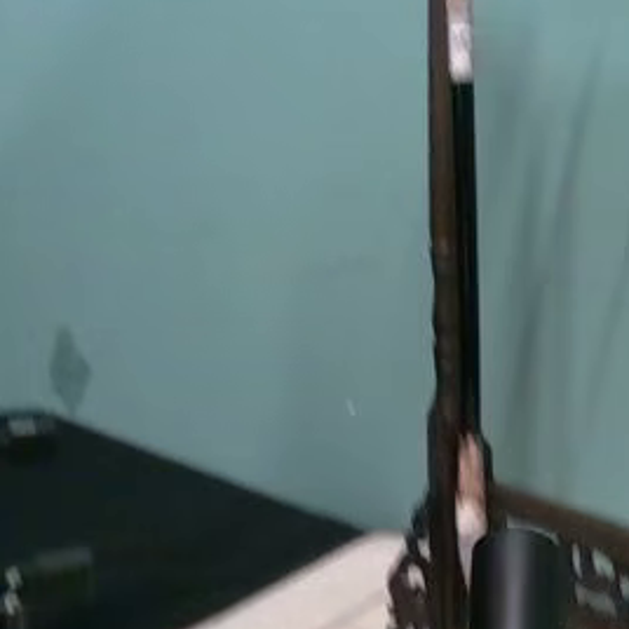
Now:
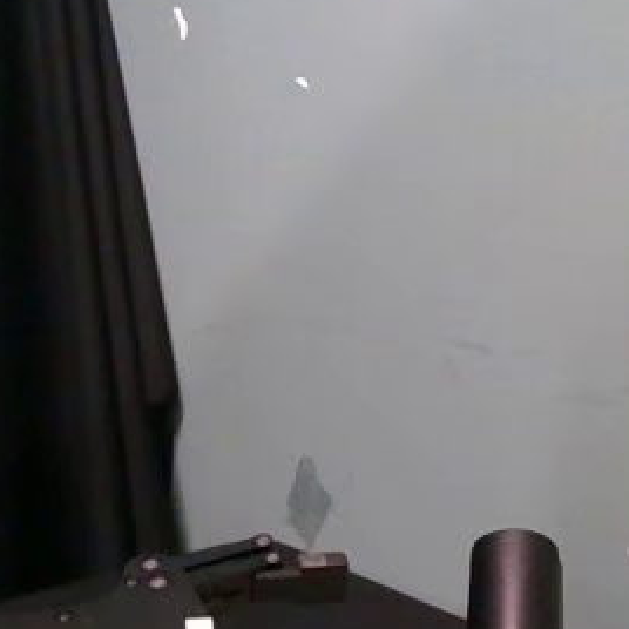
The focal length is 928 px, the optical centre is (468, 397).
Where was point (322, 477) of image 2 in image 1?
[80, 347]
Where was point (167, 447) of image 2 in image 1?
out of view
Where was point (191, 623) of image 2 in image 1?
out of view
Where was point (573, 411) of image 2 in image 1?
[299, 284]
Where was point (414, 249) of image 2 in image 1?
[150, 125]
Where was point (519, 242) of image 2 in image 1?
[246, 124]
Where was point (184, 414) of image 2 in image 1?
out of view
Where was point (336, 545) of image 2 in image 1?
[98, 410]
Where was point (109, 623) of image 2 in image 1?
out of view
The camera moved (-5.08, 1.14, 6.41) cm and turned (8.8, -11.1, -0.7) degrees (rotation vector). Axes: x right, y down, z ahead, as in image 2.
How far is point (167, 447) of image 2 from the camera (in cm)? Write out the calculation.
In image 1: out of view, so can't triangulate
Depth by eye ≈ 91.5 cm
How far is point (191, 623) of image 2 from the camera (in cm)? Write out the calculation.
In image 1: out of view, so can't triangulate
Depth by eye ≈ 28.8 cm
